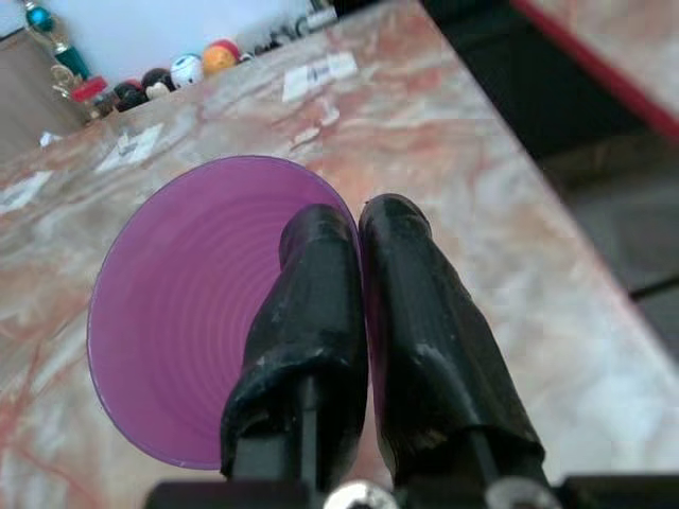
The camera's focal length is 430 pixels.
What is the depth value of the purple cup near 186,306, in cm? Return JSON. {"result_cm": 12.9}
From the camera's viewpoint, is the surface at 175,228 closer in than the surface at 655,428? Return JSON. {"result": true}
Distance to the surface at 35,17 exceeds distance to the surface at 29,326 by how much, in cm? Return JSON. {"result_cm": 80.8}
